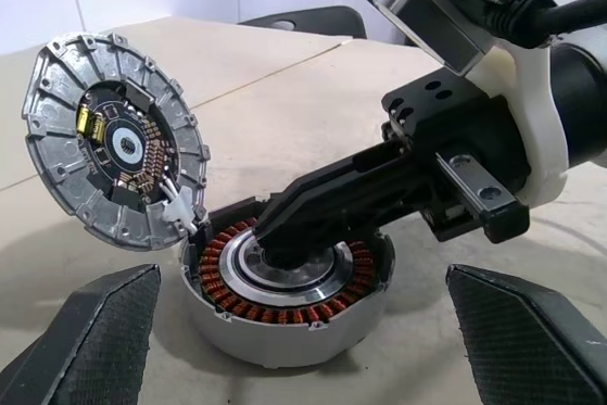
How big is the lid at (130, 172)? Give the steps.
Real size ≈ 8.8 cm
Edges: (62, 36), (167, 246)
Size in the image = √((167 − 62)² + (246 − 36)²) = 235 px
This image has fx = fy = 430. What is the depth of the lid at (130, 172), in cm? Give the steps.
Depth = focal length × real size ÷ size in the image = 430 × 8.8 ÷ 235 = 16.1 cm
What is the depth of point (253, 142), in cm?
34.1
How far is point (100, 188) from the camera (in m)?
0.16
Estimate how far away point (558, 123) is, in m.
0.13
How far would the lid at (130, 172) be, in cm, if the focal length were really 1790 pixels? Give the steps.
Depth = focal length × real size ÷ size in the image = 1790 × 8.8 ÷ 235 = 67.0 cm
